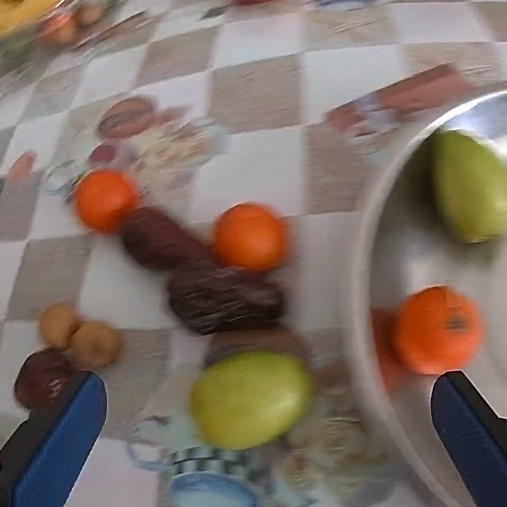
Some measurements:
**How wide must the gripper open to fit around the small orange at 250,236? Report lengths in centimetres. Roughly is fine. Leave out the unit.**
4

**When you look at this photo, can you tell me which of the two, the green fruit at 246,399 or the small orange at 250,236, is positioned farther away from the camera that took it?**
small orange

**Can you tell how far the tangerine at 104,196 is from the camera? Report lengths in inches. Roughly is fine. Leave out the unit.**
9

